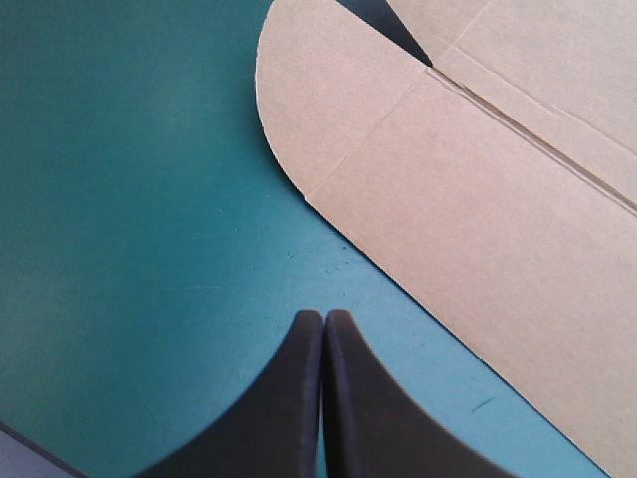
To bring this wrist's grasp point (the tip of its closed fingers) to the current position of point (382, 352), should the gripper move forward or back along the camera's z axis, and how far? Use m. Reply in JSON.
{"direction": "forward", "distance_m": 0.104}

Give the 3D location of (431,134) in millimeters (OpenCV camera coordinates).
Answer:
(57, -40, 244)

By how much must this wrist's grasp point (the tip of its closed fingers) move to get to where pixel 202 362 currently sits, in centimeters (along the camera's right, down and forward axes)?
(-5.4, 3.5, 10.4)

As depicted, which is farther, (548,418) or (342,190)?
(342,190)

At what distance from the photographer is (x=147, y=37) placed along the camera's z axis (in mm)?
313

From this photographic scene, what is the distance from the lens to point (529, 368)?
216mm

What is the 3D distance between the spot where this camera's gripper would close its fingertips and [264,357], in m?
0.11

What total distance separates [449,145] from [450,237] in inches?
1.78

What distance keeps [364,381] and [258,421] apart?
0.02 metres

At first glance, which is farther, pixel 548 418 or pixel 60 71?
pixel 60 71

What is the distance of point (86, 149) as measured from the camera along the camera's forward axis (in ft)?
0.91

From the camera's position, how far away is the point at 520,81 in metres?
0.24

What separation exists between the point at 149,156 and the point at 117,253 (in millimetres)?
58

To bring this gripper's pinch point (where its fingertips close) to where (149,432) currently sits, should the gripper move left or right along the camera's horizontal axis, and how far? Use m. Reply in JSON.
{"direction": "left", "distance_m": 0.074}

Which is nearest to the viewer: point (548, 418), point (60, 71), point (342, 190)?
point (548, 418)

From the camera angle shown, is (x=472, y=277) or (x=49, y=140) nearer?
(x=472, y=277)

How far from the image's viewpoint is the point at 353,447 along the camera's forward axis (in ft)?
0.22

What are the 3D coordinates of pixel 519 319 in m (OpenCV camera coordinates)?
(0.090, 0.046, 0.221)

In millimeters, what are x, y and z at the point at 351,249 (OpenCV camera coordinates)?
(18, 17, 249)

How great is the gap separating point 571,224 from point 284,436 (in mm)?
197

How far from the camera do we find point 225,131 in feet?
0.92

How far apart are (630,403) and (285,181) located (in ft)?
0.61

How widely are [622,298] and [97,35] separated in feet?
1.06

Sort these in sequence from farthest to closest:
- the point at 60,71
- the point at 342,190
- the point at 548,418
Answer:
1. the point at 60,71
2. the point at 342,190
3. the point at 548,418

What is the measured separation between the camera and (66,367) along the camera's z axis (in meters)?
0.23

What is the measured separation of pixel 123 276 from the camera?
0.24m

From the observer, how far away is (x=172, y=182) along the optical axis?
26.7 cm
